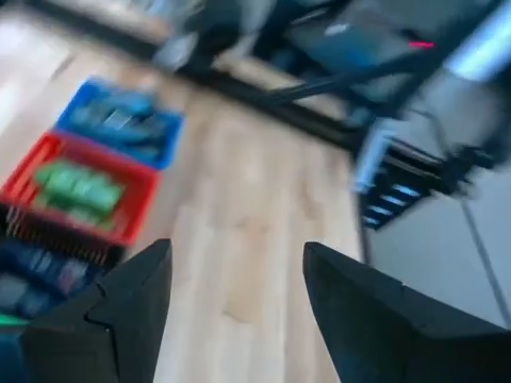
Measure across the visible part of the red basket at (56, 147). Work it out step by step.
Actual span ≈ 15.2 cm
Opposite edges: (20, 162), (147, 209)
Span in the image = √((147 − 20)² + (209 − 162)²) = 135 px
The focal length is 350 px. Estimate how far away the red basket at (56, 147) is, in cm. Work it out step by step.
Distance = focal length × actual span / span in the image = 350 × 15.2 / 135 = 39.4 cm
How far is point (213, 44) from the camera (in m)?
0.612
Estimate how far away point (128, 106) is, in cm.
48.1
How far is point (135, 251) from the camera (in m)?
0.428
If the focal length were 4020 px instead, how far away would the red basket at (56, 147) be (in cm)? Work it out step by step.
Distance = focal length × actual span / span in the image = 4020 × 15.2 / 135 = 452.6 cm
